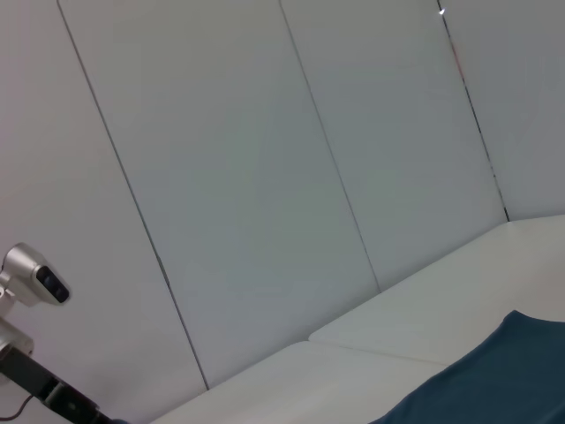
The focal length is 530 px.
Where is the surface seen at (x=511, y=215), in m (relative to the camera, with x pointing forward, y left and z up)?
(1.214, -0.504, -0.001)

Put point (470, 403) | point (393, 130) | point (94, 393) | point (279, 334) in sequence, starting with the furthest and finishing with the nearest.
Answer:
point (393, 130), point (279, 334), point (94, 393), point (470, 403)

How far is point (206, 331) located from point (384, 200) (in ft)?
1.47

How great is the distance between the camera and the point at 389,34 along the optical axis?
110.9 centimetres

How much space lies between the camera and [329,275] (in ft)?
3.30

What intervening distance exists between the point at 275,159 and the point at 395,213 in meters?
0.29

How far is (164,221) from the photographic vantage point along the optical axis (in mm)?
862

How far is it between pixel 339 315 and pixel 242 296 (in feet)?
0.67

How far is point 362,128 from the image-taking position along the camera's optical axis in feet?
3.50

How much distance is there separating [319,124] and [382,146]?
0.15m

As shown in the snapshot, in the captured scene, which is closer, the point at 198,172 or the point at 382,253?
the point at 198,172

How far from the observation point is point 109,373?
80.0 cm

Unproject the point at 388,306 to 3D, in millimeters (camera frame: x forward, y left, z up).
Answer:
(930, -176, -160)

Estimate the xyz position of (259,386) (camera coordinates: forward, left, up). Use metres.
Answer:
(0.790, 0.040, -0.253)

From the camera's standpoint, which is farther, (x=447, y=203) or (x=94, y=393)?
(x=447, y=203)

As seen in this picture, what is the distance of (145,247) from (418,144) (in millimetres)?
611

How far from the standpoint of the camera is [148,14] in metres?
0.88

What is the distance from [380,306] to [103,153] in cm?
53.0

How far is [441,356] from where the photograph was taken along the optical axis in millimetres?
660

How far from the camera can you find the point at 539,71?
104.8 centimetres

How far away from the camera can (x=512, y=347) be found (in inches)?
23.96

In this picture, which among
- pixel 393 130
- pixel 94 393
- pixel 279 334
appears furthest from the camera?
pixel 393 130

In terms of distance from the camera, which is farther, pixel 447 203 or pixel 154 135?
pixel 447 203
